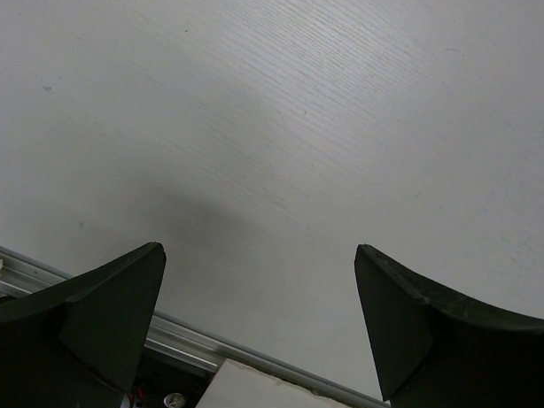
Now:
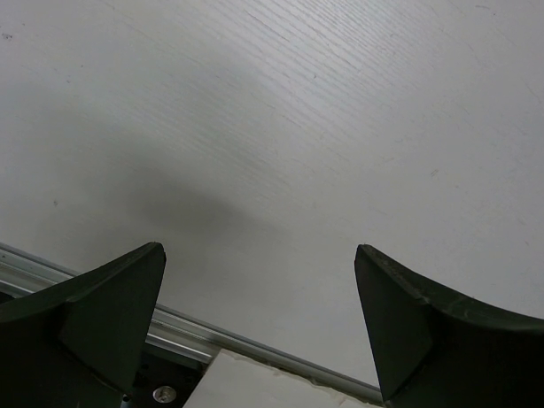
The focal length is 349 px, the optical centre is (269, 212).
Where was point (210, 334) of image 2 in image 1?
[217, 346]
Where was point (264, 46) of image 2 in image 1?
[260, 89]
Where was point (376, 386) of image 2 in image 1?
[376, 395]
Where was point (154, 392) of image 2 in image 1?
[165, 398]
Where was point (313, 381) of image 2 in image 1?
[314, 391]
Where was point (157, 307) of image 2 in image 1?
[168, 318]
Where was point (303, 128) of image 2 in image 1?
[296, 158]
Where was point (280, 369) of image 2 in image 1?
[283, 380]
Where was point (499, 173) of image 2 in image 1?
[480, 194]
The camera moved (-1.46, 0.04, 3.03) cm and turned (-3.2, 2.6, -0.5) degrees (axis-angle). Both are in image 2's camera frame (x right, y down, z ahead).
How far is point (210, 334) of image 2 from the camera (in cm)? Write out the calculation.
Same point in image 1: (217, 346)
Lens distortion: small
With the camera's turn undone = (217, 346) rotated by (3.2, -2.6, 0.5) degrees = (201, 325)
Disparity in x = 201 − 210 = -9 px, too small to triangulate
Depth ≈ 30.0 cm
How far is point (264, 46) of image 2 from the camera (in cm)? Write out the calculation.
Same point in image 1: (260, 89)
Lens distortion: small
With the camera's turn undone = (260, 89) rotated by (3.2, -2.6, 0.5) degrees = (245, 66)
Disparity in y = 66 − 46 = 20 px
Pixels from centre = 66 − 212 = -146 px
Depth = (focal length × move down − pixels from centre × move ahead) / disparity = (349 × 0.04 − (-146) × 3.03) / 20 = (13.96 − (-442.38)) / 20 = 456.34 / 20 = 22.8 cm
